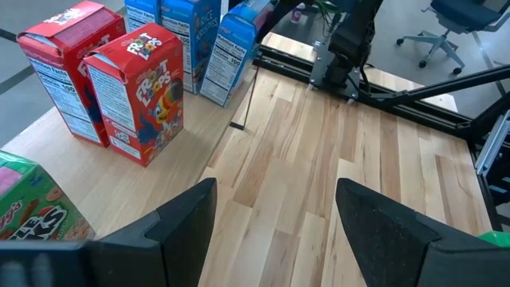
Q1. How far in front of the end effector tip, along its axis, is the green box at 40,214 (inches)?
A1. 1.4 in

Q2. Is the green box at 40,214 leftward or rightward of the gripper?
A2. left

